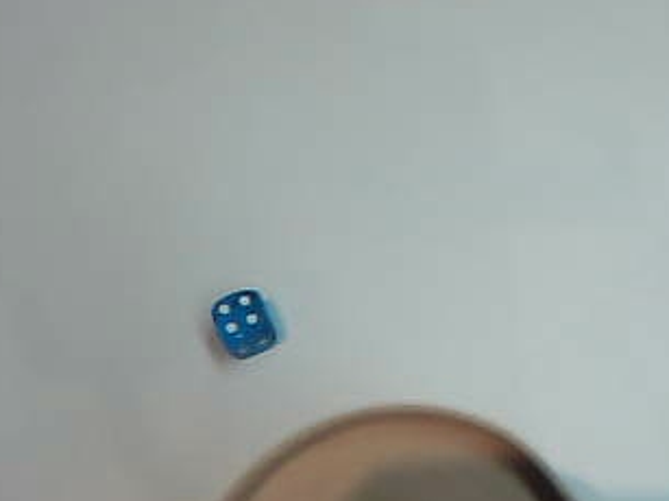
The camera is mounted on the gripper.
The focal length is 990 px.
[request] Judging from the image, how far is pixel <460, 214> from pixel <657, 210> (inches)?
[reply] It's about 1.9 inches.
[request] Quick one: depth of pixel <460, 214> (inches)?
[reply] Approximately 9.5 inches.
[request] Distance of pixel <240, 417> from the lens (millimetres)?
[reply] Depth: 229 millimetres.
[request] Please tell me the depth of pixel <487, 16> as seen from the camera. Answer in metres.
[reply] Somewhere near 0.264 metres.
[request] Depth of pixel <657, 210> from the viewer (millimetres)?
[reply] About 233 millimetres from the camera.
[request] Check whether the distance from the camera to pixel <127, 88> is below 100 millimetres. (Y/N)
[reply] N
